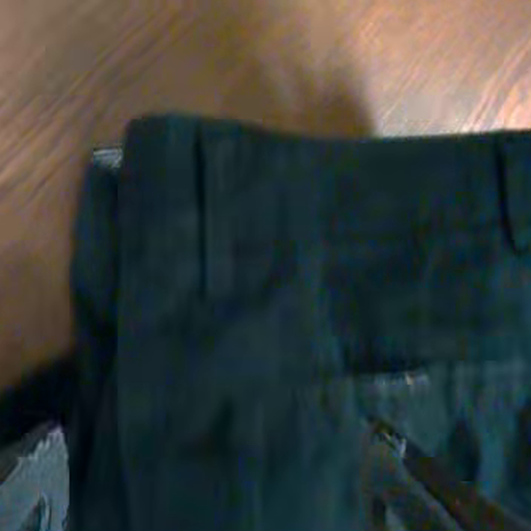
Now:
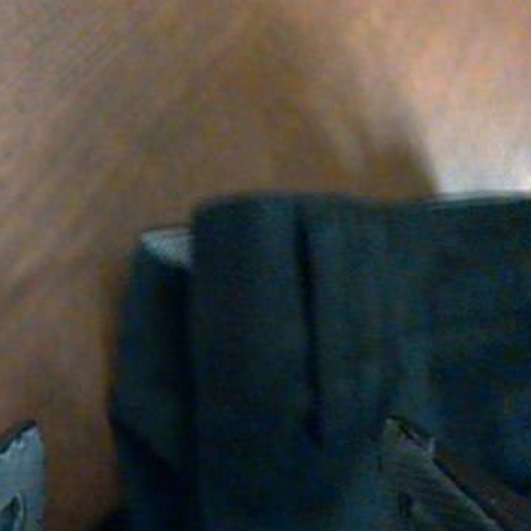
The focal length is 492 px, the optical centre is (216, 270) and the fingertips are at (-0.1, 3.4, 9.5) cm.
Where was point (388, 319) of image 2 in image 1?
[285, 226]
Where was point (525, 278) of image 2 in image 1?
[414, 206]
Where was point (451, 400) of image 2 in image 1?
[340, 300]
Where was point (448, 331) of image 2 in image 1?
[341, 243]
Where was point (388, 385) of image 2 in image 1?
[276, 274]
